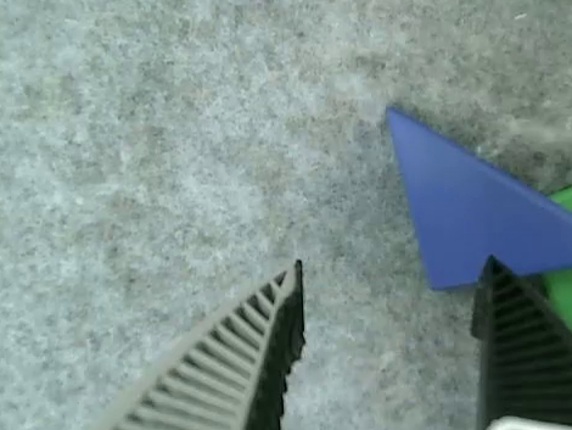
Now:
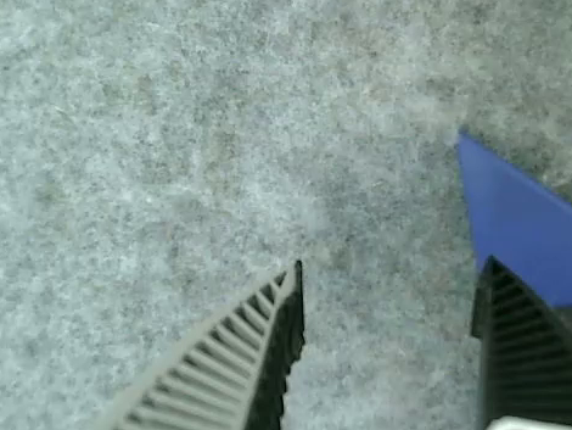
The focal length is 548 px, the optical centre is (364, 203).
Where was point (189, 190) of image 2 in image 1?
[122, 188]
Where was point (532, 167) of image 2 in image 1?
[470, 139]
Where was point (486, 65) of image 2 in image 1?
[415, 37]
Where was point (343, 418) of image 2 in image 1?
[298, 406]
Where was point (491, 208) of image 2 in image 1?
[426, 185]
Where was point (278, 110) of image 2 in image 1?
[206, 99]
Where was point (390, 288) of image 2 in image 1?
[334, 272]
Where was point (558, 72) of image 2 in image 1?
[489, 40]
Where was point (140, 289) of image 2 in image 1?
[82, 292]
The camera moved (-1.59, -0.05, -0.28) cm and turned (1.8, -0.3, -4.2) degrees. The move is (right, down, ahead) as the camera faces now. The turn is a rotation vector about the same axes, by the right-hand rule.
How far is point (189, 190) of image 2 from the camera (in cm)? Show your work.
In image 1: (122, 188)
Lens distortion: small
Without the rotation = (122, 188) rotated by (-1.8, 0.3, 4.2) degrees = (127, 188)
Parallax in x = 127 - 189 = -62 px
Pixels from centre = 127 - 364 = -237 px
Depth = (focal length * move right - pixels from centre * move ahead) / parallax = (548 * (-1.59) - (-237) * (-0.28)) / (-62) = (-871.32 - 66.36) / (-62) = -937.68 / (-62) = 15.1 cm
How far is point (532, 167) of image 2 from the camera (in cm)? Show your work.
In image 1: (470, 139)
Lens distortion: small
Without the rotation = (470, 139) rotated by (-1.8, 0.3, 4.2) degrees = (476, 164)
Parallax in x = 476 - 532 = -56 px
Pixels from centre = 476 - 364 = 112 px
Depth = (focal length * move right - pixels from centre * move ahead) / parallax = (548 * (-1.59) - 112 * (-0.28)) / (-56) = (-871.32 - (-31.36)) / (-56) = -839.96 / (-56) = 15.0 cm
